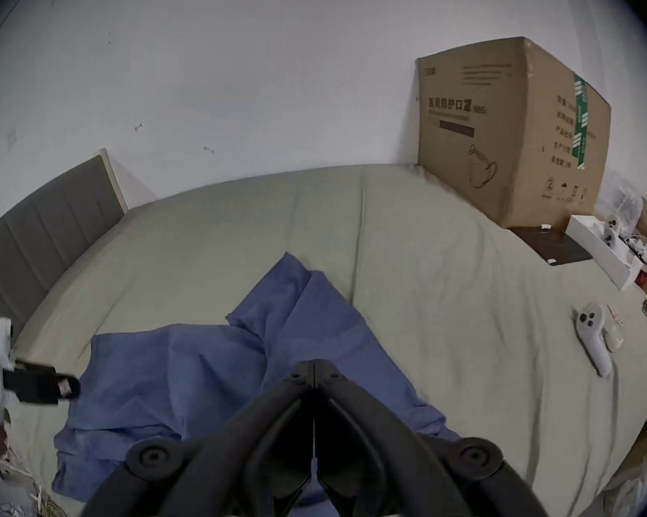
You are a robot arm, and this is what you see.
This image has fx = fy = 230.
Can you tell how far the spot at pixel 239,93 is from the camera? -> ~744 millimetres.
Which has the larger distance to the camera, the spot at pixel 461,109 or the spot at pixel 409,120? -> The spot at pixel 409,120.
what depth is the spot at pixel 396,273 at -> ~371 millimetres.
